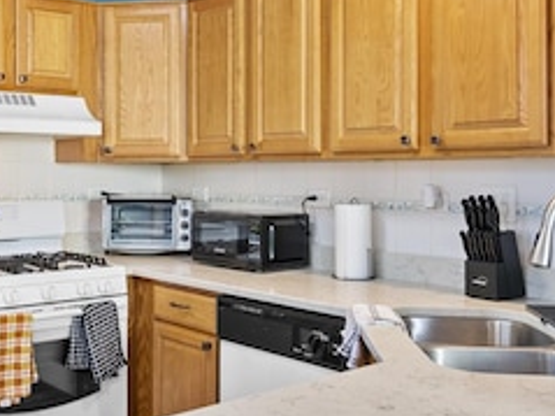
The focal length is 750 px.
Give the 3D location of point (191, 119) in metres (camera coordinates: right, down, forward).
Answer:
(-0.44, -0.44, 3.71)

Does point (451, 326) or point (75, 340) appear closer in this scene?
point (451, 326)

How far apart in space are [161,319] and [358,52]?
4.64 ft

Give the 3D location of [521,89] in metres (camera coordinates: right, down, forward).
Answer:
(0.77, -0.39, 2.54)

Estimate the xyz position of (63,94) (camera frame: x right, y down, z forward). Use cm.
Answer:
(-104, -56, 351)

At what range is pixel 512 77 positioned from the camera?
8.41 ft

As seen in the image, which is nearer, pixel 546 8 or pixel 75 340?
pixel 546 8

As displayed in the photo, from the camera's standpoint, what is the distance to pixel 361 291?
2908 mm

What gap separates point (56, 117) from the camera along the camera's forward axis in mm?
3382

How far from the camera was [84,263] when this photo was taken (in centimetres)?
330

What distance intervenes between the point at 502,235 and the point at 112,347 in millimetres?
1616

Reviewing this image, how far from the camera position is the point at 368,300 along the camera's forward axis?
2.71 meters

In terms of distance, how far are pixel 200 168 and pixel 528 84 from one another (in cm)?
203

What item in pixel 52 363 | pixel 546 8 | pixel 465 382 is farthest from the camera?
pixel 52 363

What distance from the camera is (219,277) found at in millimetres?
3165

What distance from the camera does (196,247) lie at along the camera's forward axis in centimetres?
364

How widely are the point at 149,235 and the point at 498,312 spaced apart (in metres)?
1.90

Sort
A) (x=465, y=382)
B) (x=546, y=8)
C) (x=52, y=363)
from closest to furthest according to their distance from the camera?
1. (x=465, y=382)
2. (x=546, y=8)
3. (x=52, y=363)

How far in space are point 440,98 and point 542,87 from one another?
1.21 ft

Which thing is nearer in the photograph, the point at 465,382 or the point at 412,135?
the point at 465,382

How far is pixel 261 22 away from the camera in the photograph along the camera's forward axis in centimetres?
335

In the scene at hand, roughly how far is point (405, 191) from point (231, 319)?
918 mm

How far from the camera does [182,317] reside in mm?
3192
